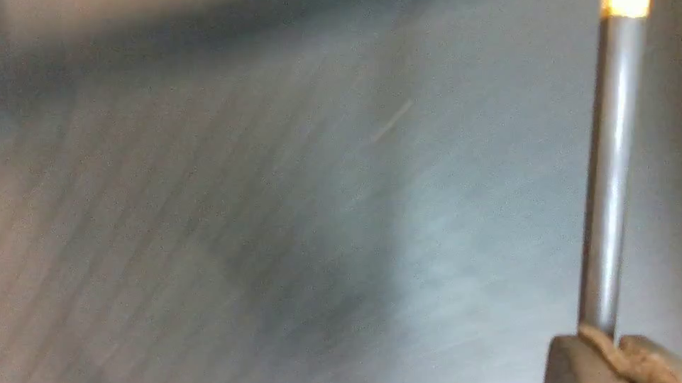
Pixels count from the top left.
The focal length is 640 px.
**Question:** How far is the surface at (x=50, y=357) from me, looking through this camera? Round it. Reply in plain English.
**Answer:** The depth of the surface at (x=50, y=357) is 23 centimeters.

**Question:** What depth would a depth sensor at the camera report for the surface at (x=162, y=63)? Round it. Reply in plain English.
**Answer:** The depth of the surface at (x=162, y=63) is 24 centimeters.

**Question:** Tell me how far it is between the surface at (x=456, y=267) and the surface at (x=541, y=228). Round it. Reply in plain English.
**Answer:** Between the surface at (x=456, y=267) and the surface at (x=541, y=228), the distance is 4 centimeters.

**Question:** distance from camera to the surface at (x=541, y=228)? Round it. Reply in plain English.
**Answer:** The camera sees the surface at (x=541, y=228) at a depth of 25 centimeters.

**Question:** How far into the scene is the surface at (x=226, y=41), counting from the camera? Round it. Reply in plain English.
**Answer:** The range from the camera to the surface at (x=226, y=41) is 24 centimeters.

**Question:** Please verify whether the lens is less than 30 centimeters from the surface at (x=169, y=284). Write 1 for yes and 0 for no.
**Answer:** 1

